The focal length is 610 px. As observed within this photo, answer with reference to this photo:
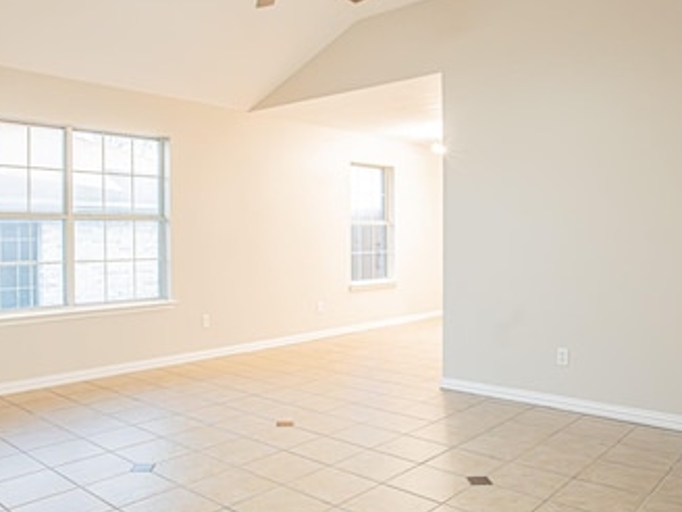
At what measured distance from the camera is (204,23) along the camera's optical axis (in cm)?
484

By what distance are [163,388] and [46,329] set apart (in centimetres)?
107

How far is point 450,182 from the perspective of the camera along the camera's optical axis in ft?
15.7

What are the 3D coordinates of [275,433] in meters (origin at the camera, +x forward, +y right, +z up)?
(3.87, -0.42, -1.11)

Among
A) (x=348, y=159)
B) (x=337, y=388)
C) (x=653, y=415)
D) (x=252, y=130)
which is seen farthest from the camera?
(x=348, y=159)

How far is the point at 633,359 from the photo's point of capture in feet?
13.4

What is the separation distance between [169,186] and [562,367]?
3780 mm

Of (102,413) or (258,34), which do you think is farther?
(258,34)

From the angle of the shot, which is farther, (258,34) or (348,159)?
(348,159)

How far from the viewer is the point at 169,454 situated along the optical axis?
3.49m

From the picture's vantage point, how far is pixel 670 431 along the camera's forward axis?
3901 mm

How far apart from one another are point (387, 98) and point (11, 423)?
4086 millimetres

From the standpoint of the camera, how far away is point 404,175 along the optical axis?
339 inches

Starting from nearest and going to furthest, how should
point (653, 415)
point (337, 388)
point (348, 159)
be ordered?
point (653, 415) < point (337, 388) < point (348, 159)

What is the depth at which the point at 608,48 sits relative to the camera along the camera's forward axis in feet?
13.4

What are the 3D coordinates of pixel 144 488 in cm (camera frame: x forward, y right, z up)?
(304, -98, -114)

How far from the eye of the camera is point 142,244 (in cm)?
580

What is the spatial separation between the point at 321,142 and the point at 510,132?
10.3 feet

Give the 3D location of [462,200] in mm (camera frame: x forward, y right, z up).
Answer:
(4759, 926, 432)

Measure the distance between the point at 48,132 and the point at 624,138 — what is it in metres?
4.43

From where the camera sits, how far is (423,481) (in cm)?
315

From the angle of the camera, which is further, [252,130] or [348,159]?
[348,159]

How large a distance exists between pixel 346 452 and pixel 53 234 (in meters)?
3.22
